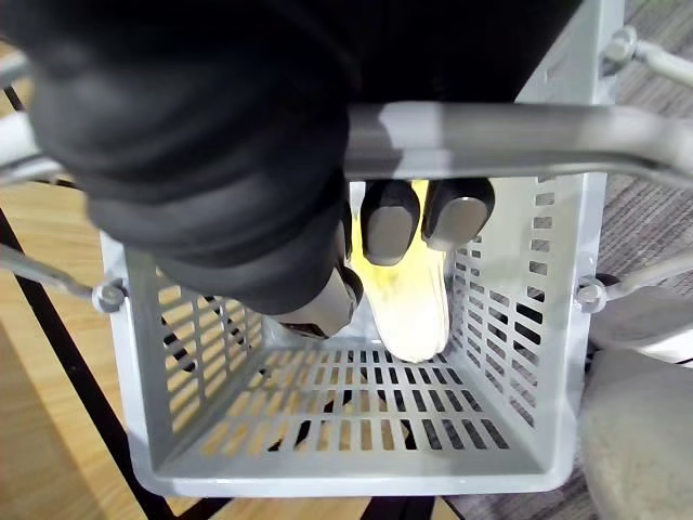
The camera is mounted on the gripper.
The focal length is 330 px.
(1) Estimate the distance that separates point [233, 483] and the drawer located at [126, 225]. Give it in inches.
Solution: No drawer in view
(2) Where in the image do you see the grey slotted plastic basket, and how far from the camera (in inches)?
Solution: [337, 477], 7.7 inches
